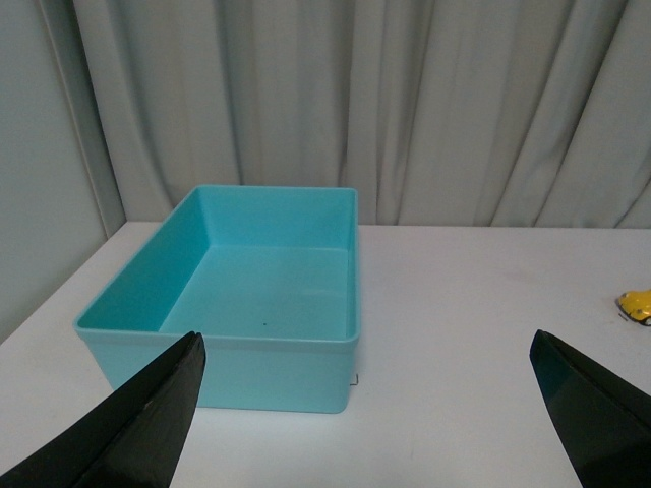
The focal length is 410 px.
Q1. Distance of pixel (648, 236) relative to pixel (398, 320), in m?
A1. 0.519m or so.

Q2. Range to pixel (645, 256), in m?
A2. It's roughly 0.636m from the lens.

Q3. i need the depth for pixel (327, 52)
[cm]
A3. It's roughly 53.9cm from the lens.

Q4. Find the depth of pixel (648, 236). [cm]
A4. Pixel (648, 236) sits about 69.0cm away.

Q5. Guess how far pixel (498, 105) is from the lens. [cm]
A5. Approximately 56.9cm.

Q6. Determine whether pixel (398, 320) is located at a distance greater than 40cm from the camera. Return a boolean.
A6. True

